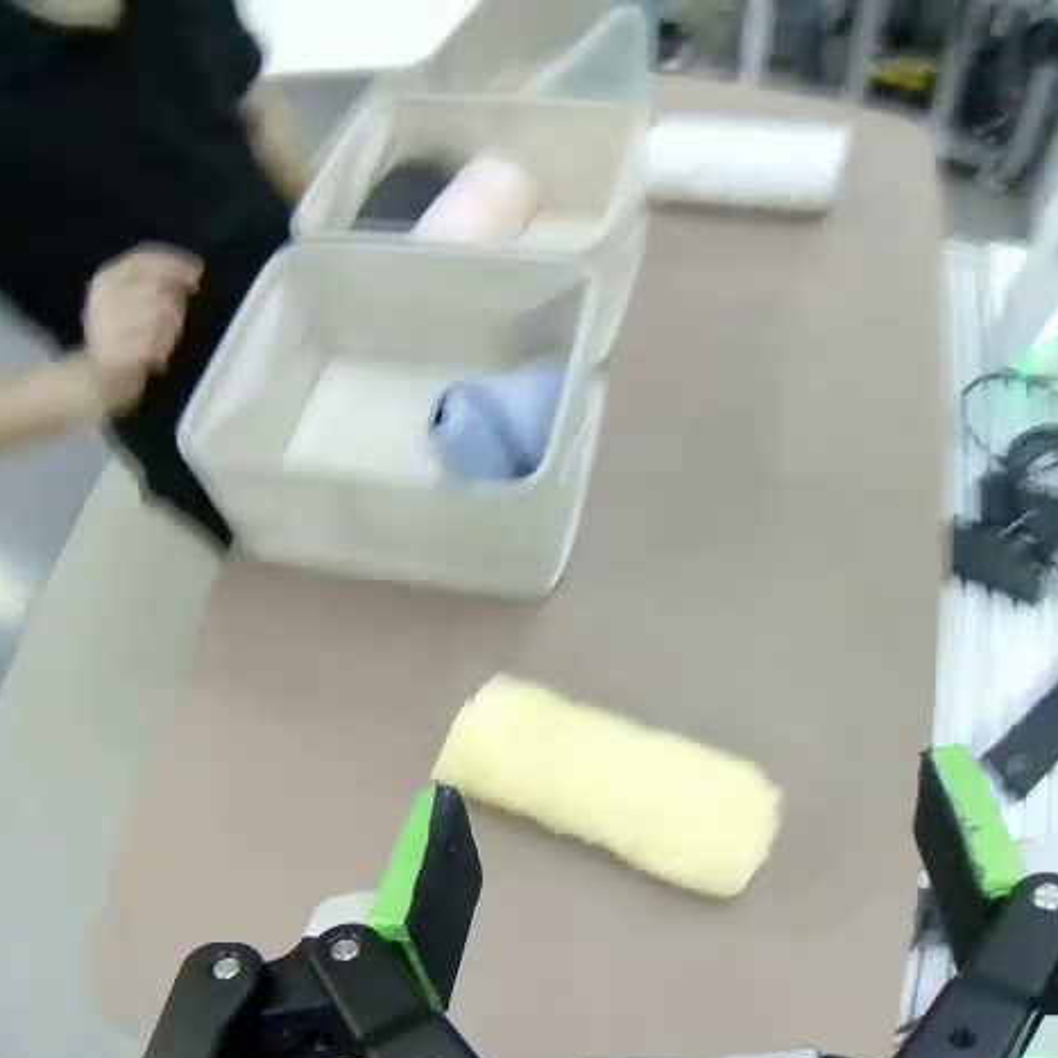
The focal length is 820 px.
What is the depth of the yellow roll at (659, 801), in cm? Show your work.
Real size ≈ 21.7 cm
Opposite edges: (456, 720), (770, 845)
Size in the image = √((770 - 456)² + (845 - 720)²) = 338 px
Depth = focal length · real size / size in the image = 820 · 21.7 / 338 = 52.6 cm
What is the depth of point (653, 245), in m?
0.810
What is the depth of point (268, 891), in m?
0.529
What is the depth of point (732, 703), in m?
0.597
